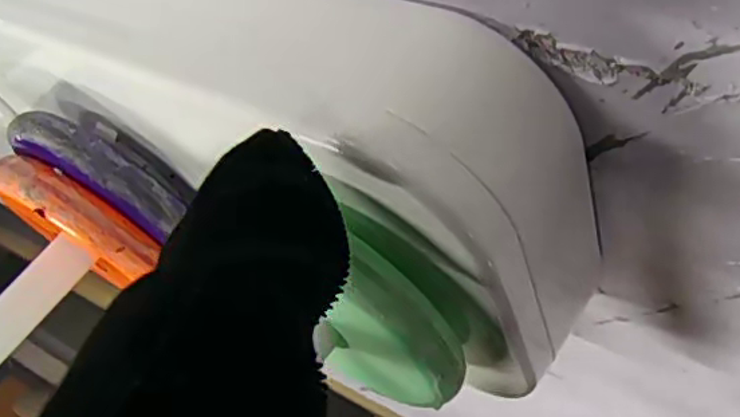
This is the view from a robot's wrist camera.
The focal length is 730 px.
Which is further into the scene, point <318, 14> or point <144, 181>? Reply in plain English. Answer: Looking at point <318, 14> and point <144, 181>, the one further back is point <144, 181>.
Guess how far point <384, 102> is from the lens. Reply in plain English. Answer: Relative to the camera, point <384, 102> sits at a depth of 11.7cm.
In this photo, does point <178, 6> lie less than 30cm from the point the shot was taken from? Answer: yes
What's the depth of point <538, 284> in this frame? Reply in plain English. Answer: Seen from the camera, point <538, 284> lies at a depth of 12.3cm.
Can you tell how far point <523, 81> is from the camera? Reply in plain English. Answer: Relative to the camera, point <523, 81> sits at a depth of 11.9cm.
